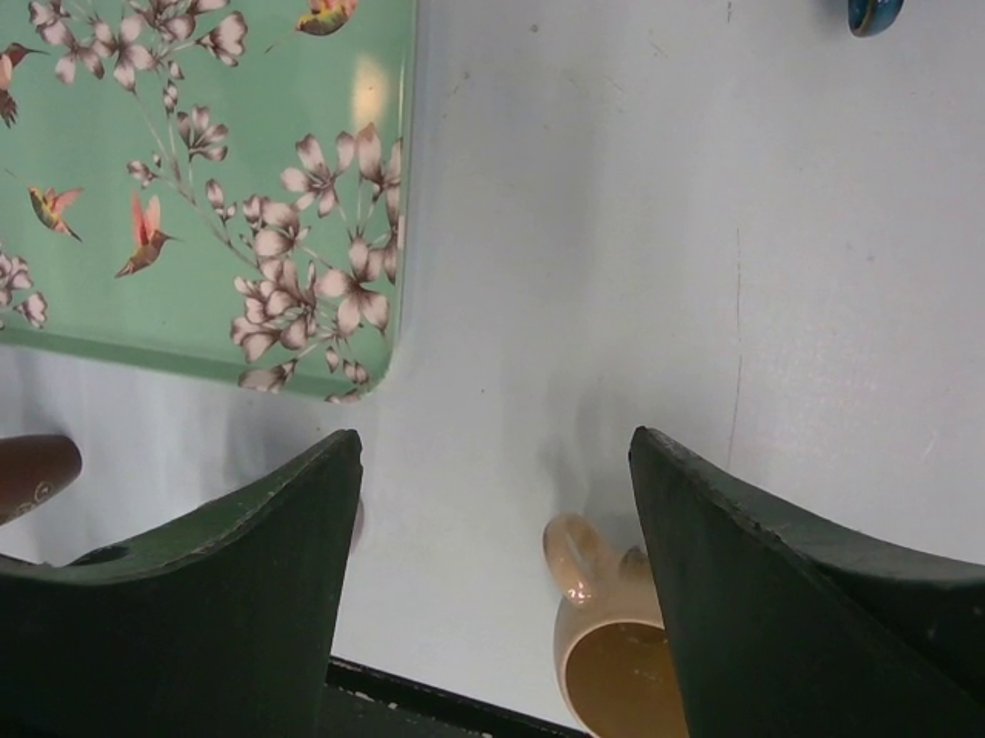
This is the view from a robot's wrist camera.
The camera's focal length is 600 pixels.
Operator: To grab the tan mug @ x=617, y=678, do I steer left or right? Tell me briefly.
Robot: Right, I think.
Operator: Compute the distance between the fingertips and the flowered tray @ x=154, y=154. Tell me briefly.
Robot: 0.399 m from the fingertips.
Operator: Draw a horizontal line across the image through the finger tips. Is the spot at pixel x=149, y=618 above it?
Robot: No.
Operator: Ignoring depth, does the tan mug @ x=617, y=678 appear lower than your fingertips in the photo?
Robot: Yes.
